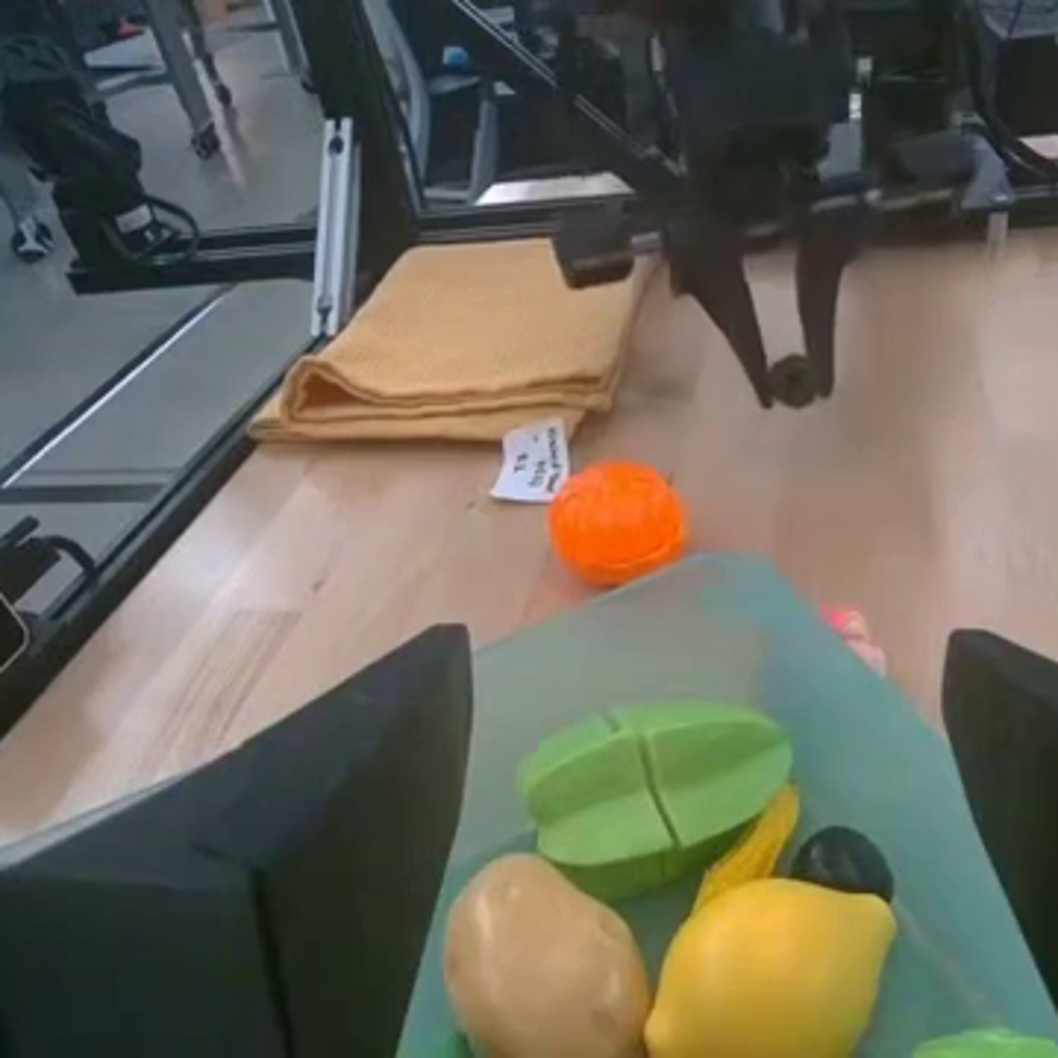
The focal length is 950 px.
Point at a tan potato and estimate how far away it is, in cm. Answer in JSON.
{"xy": [545, 968], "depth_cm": 21.2}
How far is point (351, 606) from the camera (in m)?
0.38
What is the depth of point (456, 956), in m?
0.22
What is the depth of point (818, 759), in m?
0.26
